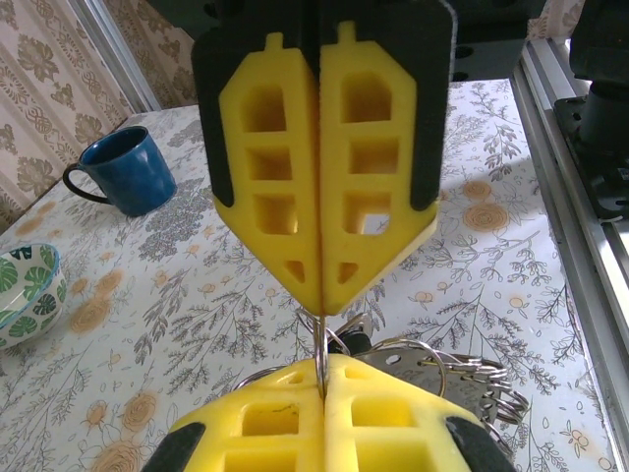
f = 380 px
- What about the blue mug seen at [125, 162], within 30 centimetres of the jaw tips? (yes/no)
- No.
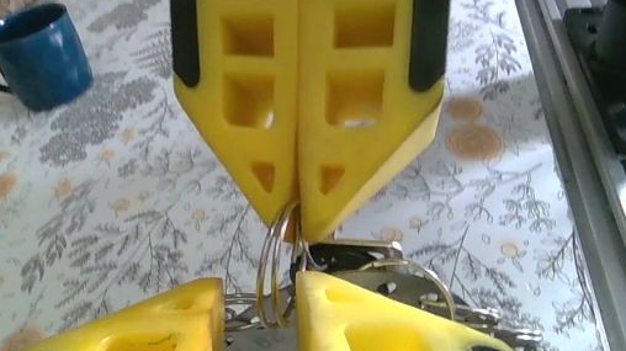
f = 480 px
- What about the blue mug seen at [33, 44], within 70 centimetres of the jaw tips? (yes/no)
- Yes.
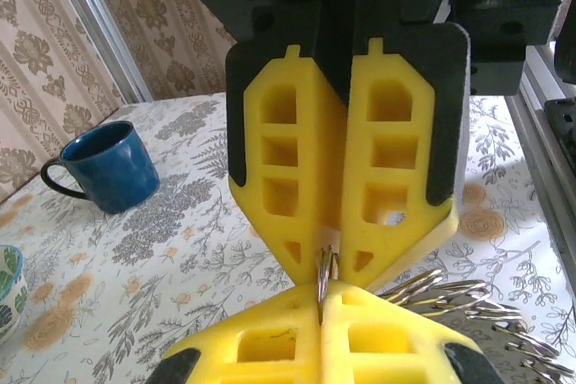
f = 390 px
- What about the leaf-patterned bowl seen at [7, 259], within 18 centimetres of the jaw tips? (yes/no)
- No.
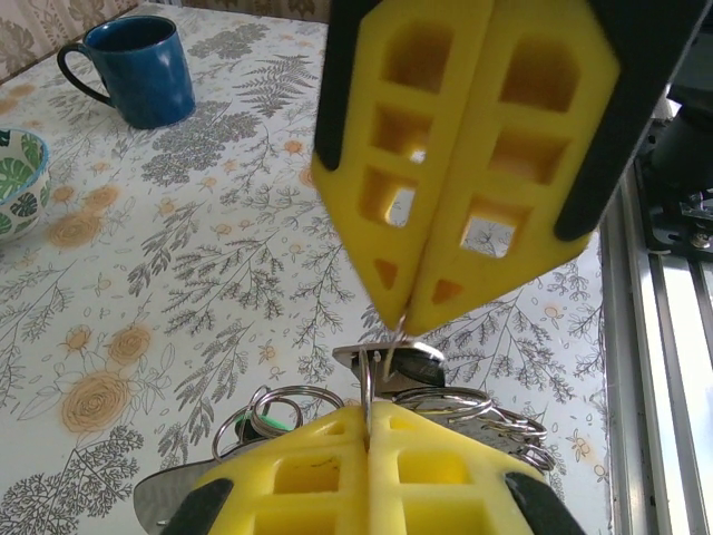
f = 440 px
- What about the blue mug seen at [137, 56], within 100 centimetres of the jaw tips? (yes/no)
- Yes.
